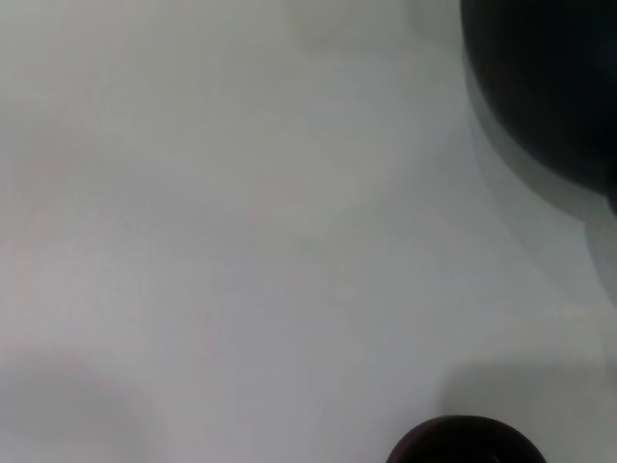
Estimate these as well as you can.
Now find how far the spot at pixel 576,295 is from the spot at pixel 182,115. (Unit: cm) 14.5 cm
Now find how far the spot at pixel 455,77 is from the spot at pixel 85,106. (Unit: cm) 12.6 cm
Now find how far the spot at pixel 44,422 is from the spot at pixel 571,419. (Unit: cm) 16.4 cm
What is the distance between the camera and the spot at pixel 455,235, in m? 0.197 m
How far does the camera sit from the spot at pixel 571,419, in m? 0.190 m
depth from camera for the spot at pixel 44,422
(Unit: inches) 6.9 in
